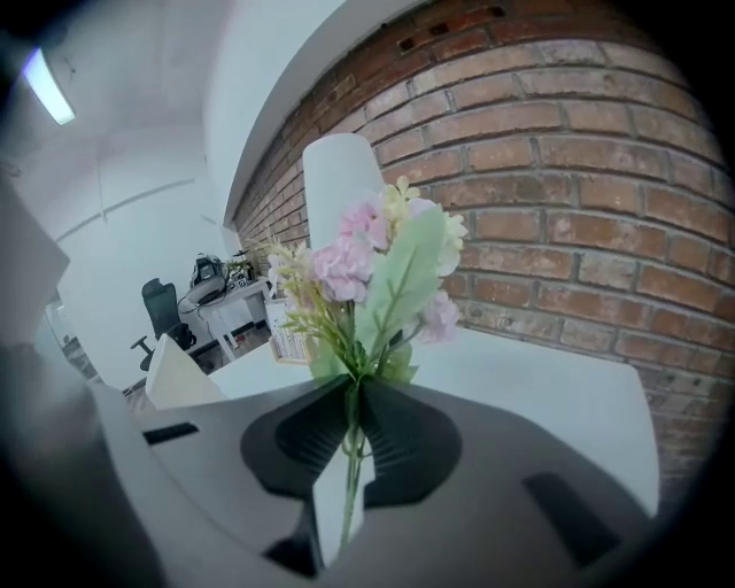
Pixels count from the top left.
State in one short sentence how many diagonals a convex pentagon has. A convex pentagon has five diagonals.
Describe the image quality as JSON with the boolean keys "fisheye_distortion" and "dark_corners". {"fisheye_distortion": true, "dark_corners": true}
Is the point at [241, 314] less than 4400 millimetres from the camera? Reply YES or NO. YES
Give me the depth of the point at [278, 148]. (Unit: mm) Tell me briefly. I'd estimate 570 millimetres.
Can you tell if the pink flowers at [368, 270] is closer to the camera than the point at [497, 221]? Reply YES or NO. YES
Guess how far the point at [240, 320] is from the lens. (Unit: mm) Tell me briefly. I'd estimate 2040 millimetres.
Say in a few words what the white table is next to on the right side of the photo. a brick wall
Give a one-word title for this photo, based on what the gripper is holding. Bouquet
